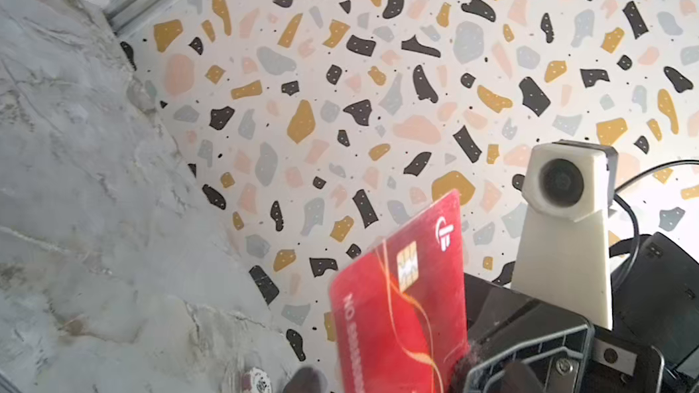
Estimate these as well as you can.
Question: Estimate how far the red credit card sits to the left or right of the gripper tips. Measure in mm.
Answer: Lining my fingers up with the red credit card takes a sideways move of 3 millimeters to the left.

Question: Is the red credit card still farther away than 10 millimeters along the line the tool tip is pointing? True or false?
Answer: True

